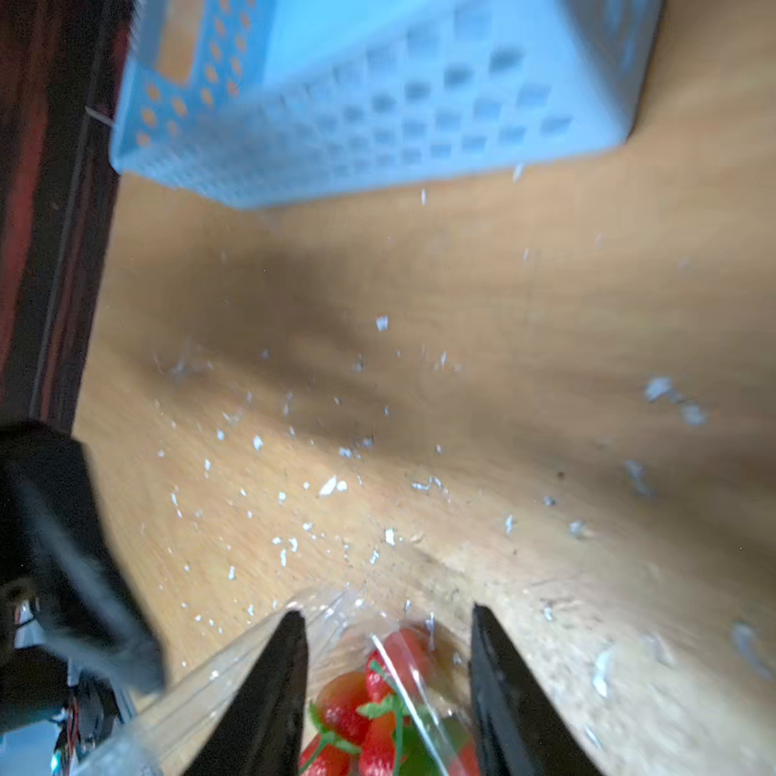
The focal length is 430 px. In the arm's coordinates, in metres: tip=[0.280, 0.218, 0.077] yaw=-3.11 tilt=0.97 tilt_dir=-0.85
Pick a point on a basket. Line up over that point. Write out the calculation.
Basket: at (385, 121)
Going straight down, the gripper lands at: (521, 584)
Error right in the picture ≈ -0.020 m
Error up in the picture ≈ 0.155 m
Picture right, in the arm's axes = (cos(yaw), sin(yaw)) = (cos(-3.11), sin(-3.11)) = (-1.000, -0.032)
Picture up, in the arm's axes = (-sin(yaw), cos(yaw)) = (0.032, -1.000)
Move = error right * picture right + error up * picture up = -0.020 * (-1.000, -0.032) + 0.155 * (0.032, -1.000) = (0.025, -0.154) m
Goal = tip + move = (0.280, 0.218) + (0.025, -0.154) = (0.305, 0.064) m
Length of the move = sqrt(0.025^2 + (-0.154)^2) = 0.156 m
Lined up already (within 0.02 m)? 0.156 >= 0.02, so no
